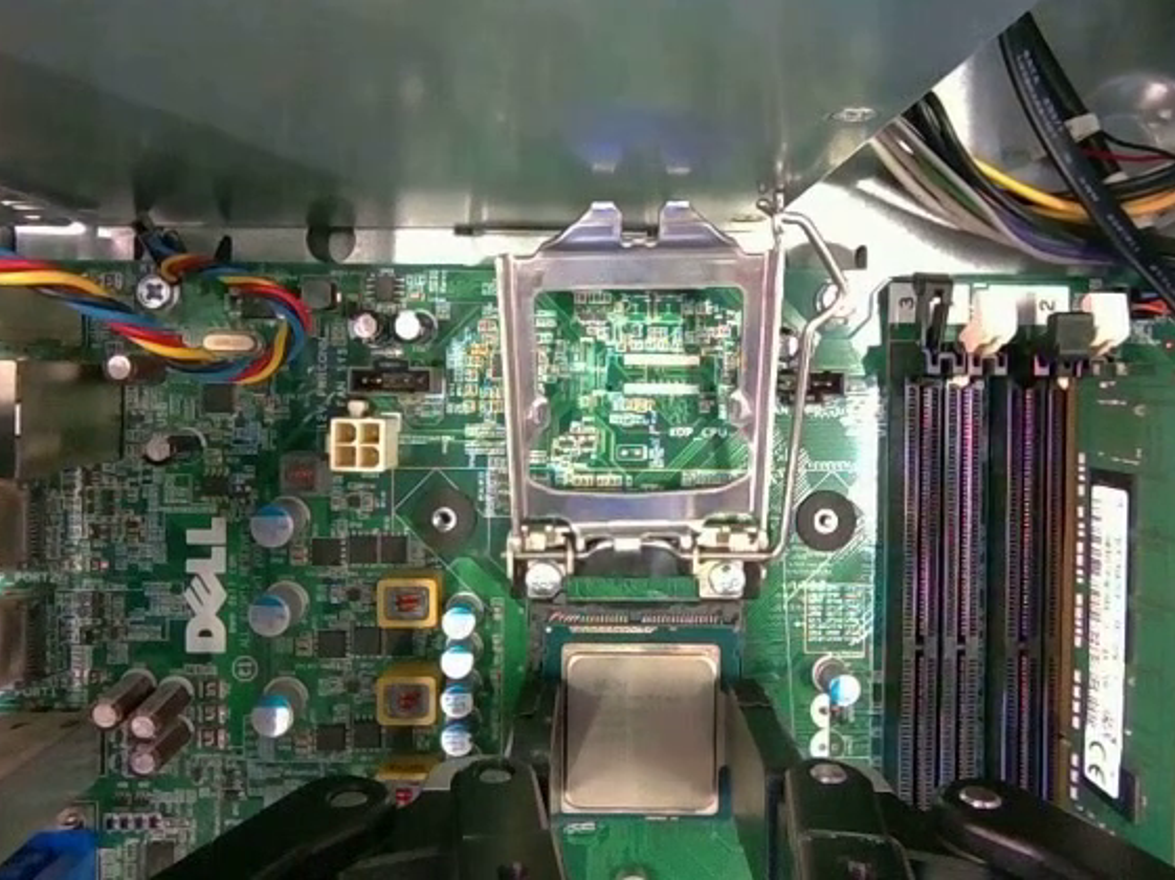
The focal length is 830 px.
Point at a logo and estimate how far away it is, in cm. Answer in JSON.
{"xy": [204, 596], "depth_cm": 16.2}
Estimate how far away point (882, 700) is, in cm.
16.6
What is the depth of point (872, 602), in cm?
16.6
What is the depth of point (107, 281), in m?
0.162
